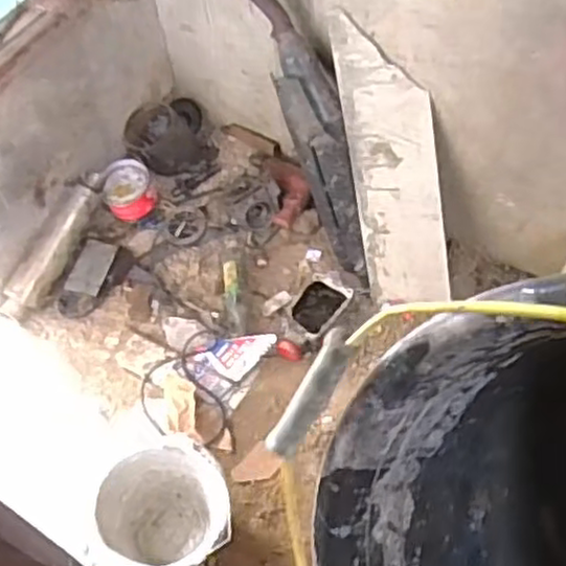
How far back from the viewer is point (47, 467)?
202.9 centimetres

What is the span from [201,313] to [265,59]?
60.5cm

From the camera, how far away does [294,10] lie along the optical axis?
151.0 cm

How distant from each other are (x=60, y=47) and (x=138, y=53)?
0.902ft

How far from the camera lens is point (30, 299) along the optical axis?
1755 millimetres

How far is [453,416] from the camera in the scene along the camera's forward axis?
38.1cm

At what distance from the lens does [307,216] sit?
1.849m

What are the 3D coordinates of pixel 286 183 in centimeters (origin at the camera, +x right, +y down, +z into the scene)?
(0.9, -24.7, 184.5)

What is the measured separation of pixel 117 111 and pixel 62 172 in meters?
0.207

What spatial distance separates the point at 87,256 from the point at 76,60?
0.446m

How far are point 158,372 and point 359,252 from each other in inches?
20.39

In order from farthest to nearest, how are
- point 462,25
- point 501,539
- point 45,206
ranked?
point 45,206
point 462,25
point 501,539

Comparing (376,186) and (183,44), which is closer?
(376,186)

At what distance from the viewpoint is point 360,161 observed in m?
1.576

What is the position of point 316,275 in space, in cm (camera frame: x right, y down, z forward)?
(8.0, -1.7, 175.6)

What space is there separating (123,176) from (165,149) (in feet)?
0.470

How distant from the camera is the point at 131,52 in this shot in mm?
1771

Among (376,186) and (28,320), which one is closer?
(376,186)

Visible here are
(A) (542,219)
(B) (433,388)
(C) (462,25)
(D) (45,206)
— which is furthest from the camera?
(D) (45,206)

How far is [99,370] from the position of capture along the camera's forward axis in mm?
1705

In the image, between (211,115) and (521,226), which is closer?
(521,226)

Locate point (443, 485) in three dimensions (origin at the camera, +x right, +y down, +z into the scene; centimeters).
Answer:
(9.0, 11.4, 40.8)

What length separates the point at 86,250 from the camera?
1.777 meters
